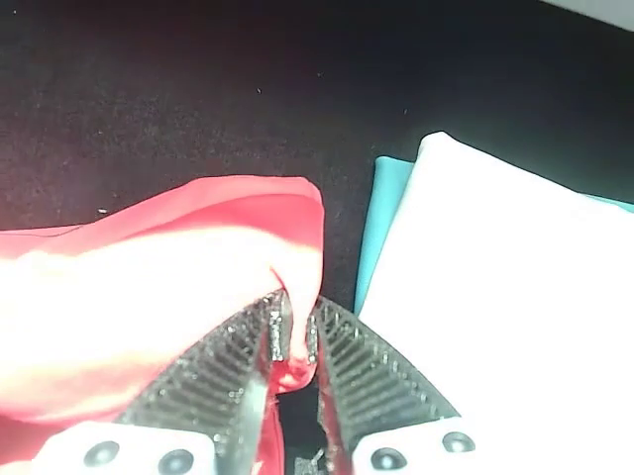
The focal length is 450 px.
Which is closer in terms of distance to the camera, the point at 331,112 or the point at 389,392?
the point at 389,392

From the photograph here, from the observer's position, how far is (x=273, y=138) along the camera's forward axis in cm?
26.6

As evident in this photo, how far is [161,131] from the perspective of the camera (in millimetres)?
259

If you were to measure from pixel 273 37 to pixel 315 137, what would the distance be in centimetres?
6.6

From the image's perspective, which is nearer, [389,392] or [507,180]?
[389,392]

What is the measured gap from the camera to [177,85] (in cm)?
26.3

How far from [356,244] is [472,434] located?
0.621ft

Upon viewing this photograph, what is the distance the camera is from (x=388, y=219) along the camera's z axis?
25.5cm

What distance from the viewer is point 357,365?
4.08 inches

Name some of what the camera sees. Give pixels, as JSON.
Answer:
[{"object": "folded white shirt", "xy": [495, 287]}, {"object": "red shirt", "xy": [149, 297]}]

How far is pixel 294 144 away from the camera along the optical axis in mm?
267

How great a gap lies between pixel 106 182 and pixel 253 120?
0.09 metres

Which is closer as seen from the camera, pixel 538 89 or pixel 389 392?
pixel 389 392

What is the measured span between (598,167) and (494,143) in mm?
70

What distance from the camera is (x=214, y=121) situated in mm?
263

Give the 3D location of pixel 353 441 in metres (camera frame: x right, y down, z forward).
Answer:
(0.007, 0.038, 0.081)

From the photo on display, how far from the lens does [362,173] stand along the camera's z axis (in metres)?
0.27

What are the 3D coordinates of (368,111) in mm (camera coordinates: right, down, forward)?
(34, -73, 275)
